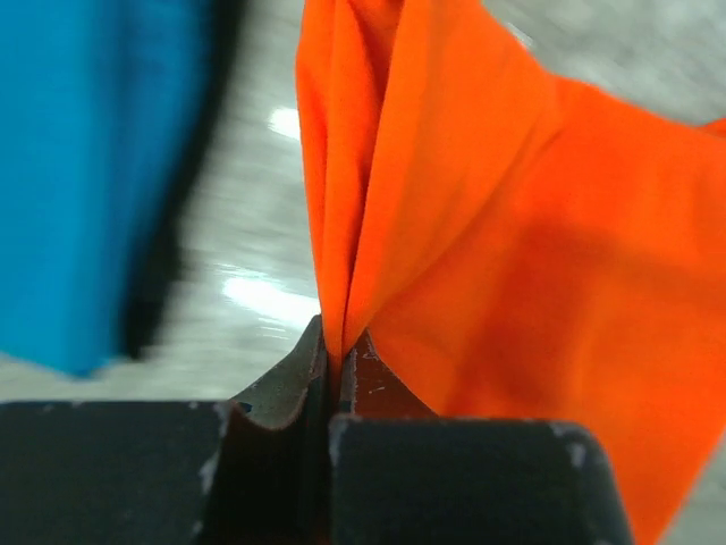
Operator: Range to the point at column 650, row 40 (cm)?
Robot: 19.6
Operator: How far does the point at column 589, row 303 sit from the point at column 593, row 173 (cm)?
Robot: 5.8
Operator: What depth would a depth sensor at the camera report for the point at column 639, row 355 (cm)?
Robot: 20.5
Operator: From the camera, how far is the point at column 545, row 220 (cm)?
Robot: 20.1
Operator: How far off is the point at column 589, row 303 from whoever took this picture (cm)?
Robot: 20.1
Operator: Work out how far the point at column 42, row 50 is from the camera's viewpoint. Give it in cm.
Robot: 17.2
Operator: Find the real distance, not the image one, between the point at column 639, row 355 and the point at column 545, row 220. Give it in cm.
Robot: 7.8
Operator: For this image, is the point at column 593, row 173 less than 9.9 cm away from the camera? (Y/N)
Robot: N
